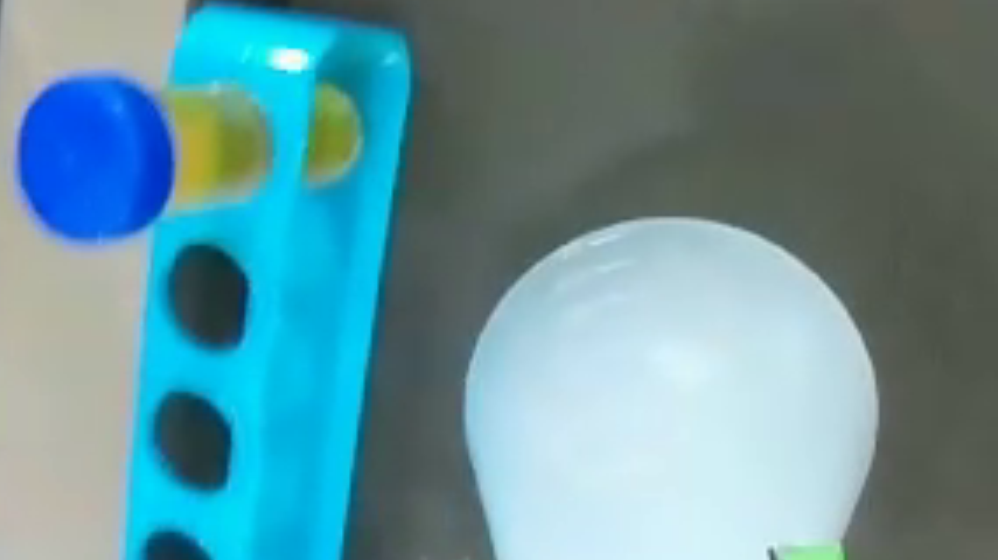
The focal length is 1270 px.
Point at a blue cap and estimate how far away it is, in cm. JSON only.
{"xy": [96, 131], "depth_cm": 24.2}
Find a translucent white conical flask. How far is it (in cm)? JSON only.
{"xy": [670, 386], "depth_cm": 19.9}
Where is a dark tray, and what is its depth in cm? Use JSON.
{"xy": [996, 54], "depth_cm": 29.4}
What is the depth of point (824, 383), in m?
0.212
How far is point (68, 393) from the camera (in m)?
0.397
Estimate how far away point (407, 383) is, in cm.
35.3
